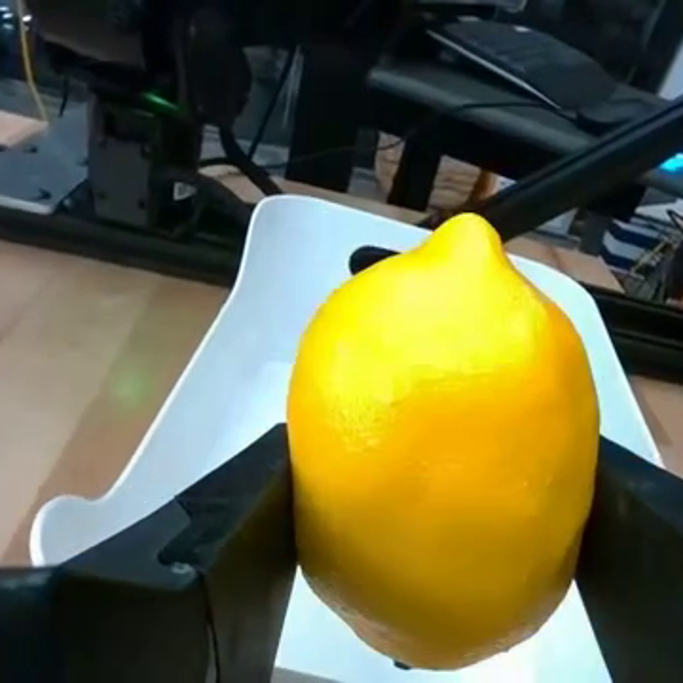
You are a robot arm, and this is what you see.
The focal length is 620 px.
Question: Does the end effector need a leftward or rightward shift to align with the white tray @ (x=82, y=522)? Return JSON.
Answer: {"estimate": "left"}

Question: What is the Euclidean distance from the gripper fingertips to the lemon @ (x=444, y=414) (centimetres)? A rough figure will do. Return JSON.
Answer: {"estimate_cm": 3}

